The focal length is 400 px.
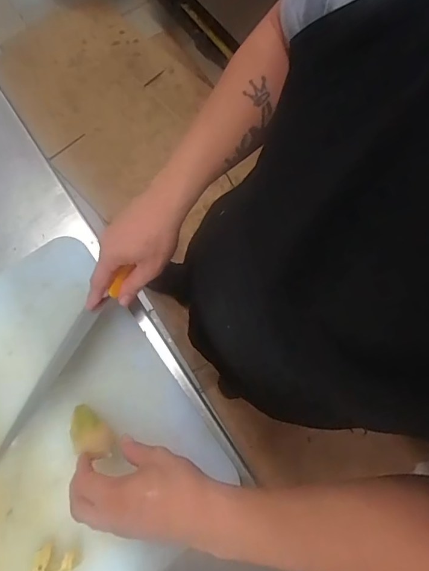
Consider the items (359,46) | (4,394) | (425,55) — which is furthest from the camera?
(4,394)

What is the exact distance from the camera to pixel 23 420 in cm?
45.4

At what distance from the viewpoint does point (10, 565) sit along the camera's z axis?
442 mm

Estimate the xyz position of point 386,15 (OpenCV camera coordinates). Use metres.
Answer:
(0.088, -0.140, 0.203)

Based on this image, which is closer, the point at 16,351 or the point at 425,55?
the point at 425,55

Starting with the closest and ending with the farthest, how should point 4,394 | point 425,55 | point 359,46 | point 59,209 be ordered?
point 425,55 < point 359,46 < point 4,394 < point 59,209

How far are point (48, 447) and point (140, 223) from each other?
27.3 centimetres

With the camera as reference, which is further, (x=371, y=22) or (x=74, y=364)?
(x=74, y=364)

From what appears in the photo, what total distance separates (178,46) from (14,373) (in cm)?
156.9

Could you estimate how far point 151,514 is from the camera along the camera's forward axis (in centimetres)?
36.9

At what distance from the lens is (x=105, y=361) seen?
51.3 cm

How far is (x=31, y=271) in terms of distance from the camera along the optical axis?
0.507m

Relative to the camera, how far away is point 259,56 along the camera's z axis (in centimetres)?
38.5

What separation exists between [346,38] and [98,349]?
0.423 m

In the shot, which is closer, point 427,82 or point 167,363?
point 427,82

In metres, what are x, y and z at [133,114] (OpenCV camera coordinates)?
(-0.324, -0.685, 1.525)

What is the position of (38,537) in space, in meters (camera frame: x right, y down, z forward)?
(-0.192, 0.270, 0.453)

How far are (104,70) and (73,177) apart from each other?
1.510 feet

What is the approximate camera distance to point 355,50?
0.738 feet

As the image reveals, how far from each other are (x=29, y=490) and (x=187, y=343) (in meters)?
0.949

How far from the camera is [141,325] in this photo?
0.547m

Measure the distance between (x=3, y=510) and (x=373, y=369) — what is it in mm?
429

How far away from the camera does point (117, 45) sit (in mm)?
1593
